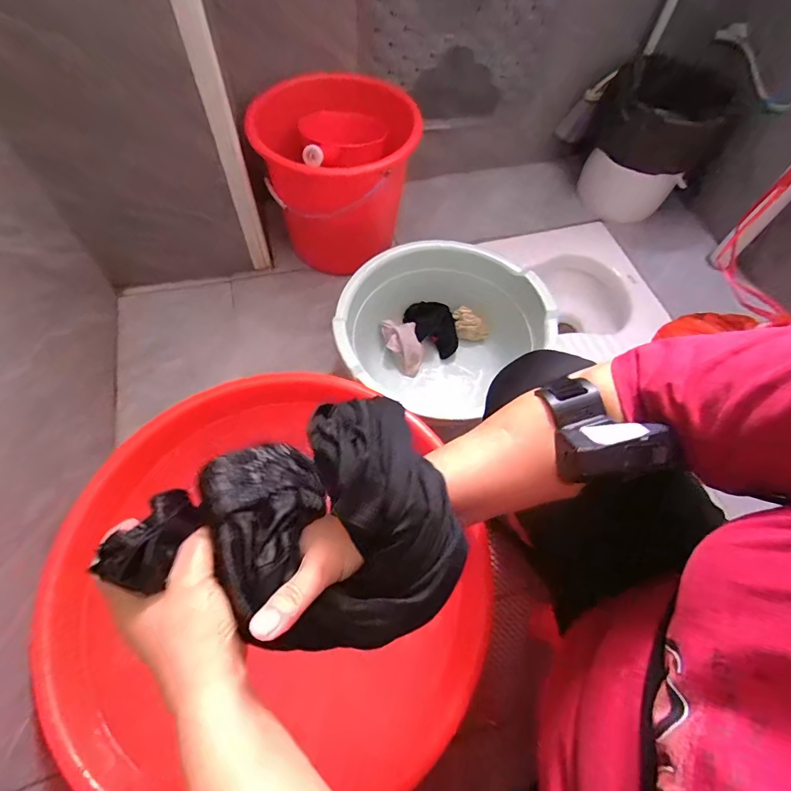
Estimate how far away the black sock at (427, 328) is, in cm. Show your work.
Endpoints: (412, 304), (454, 354)
Actual size ≈ 13.5 cm
Size in pixels = √((454 - 412)² + (354 - 304)²) = 65 px
Focal length ≈ 430 px
Depth = focal length × actual size / size in pixels = 430 × 13.5 / 65 = 89.3 cm
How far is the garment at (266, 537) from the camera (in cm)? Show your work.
Endpoints: (96, 552), (467, 552)
Actual size ≈ 23.5 cm
Size in pixels = 467 - 96 = 371 px
Depth = focal length × actual size / size in pixels = 430 × 23.5 / 371 = 27.2 cm
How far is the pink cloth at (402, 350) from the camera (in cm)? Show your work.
Endpoints: (389, 320), (413, 377)
Actual size ≈ 12.5 cm
Size in pixels = √((413 - 389)² + (377 - 320)²) = 62 px
Depth = focal length × actual size / size in pixels = 430 × 12.5 / 62 = 86.7 cm
